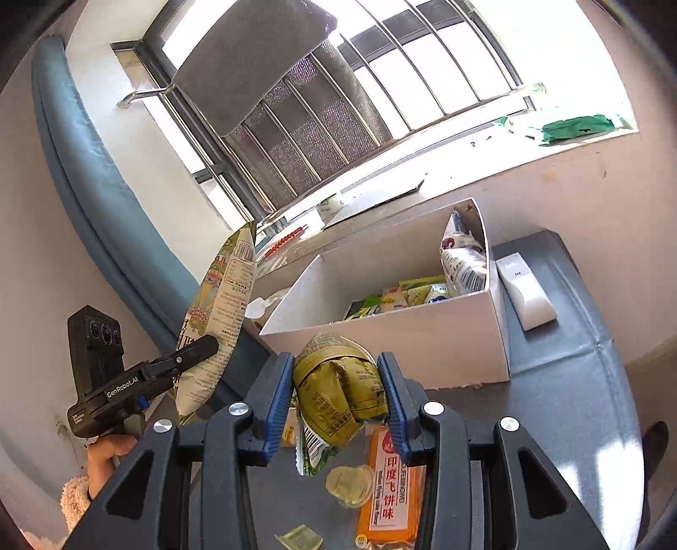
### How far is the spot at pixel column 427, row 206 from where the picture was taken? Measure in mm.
399 millimetres

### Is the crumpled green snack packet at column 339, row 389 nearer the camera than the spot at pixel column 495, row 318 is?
yes

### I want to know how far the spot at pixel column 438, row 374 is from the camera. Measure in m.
0.237 metres

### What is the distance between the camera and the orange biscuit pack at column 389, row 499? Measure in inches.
6.6 inches

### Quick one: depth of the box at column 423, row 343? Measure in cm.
21.6 centimetres

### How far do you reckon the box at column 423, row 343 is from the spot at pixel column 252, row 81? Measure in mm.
979 millimetres

